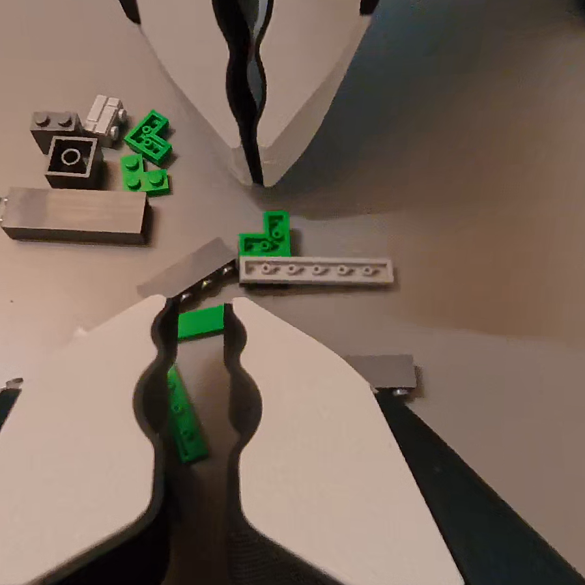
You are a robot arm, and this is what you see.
Between the thin green strip at pixel (185, 413) and the thin grey strip at pixel (316, 271), the lens is nearest to the thin green strip.
Along the camera's viewing axis, the bench at pixel (527, 359) is 172 mm out.
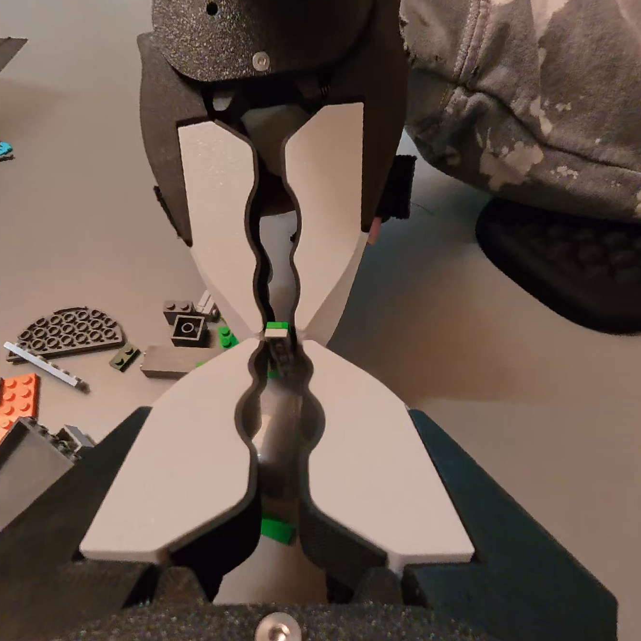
Between the surface at (319, 591) and the desk at pixel (522, 485), the lens is nearest to the surface at (319, 591).
Along the camera's viewing axis, the surface at (130, 404) is 193 mm out.
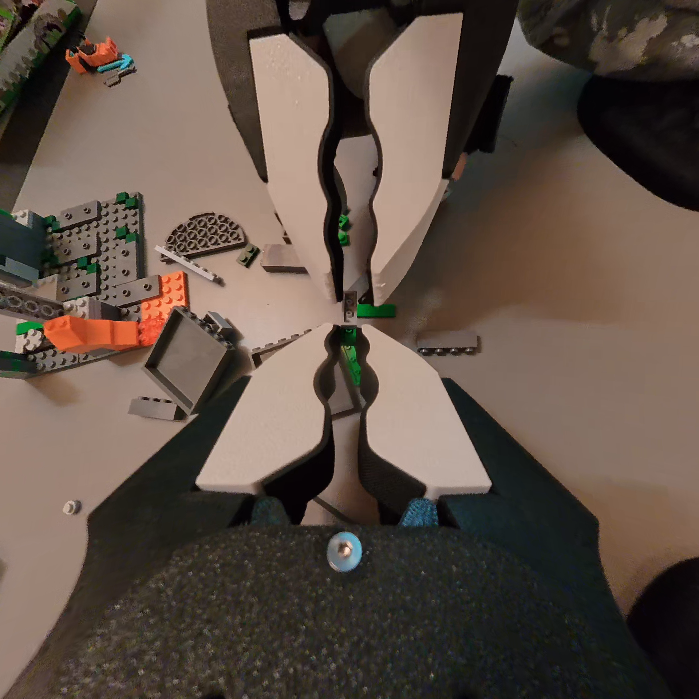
Between the grey brick at pixel (446, 342) and the half-round plate at pixel (206, 236), the lens is nearest to the grey brick.
Along the camera's viewing axis, the surface at (341, 454) is 165 mm out.
